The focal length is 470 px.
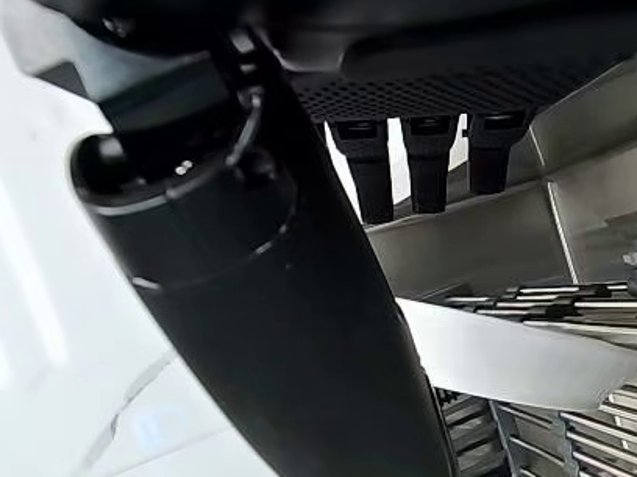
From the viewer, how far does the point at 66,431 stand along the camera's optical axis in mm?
475

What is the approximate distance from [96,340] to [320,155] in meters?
0.494

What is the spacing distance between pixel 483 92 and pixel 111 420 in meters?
0.506

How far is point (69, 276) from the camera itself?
0.494 metres

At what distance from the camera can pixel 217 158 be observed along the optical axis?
53 millimetres

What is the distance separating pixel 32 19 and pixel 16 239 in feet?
1.656

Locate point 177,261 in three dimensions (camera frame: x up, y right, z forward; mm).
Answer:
(-3, -15, 54)

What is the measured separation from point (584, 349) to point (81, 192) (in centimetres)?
15.7

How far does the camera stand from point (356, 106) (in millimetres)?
90

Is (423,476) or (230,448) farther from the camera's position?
(230,448)

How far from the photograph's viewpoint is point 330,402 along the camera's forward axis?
0.063m

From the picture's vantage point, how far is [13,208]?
1.623 feet

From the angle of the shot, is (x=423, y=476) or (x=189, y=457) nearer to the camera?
(x=423, y=476)

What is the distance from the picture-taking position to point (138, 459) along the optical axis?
48.1 centimetres

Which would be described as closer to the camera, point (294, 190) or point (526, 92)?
point (294, 190)

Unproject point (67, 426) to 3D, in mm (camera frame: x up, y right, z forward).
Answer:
(-182, -237, 476)

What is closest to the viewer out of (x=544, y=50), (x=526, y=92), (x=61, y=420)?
(x=544, y=50)

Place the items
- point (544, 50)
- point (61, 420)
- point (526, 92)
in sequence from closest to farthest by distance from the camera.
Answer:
1. point (544, 50)
2. point (526, 92)
3. point (61, 420)

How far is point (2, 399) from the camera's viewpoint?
0.470 m

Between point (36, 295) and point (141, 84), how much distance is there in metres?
0.504

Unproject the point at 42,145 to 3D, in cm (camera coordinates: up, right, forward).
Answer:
(8.7, -26.1, 50.6)

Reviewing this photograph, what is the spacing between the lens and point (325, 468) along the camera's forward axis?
6.7 cm

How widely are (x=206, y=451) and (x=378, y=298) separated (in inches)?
19.40
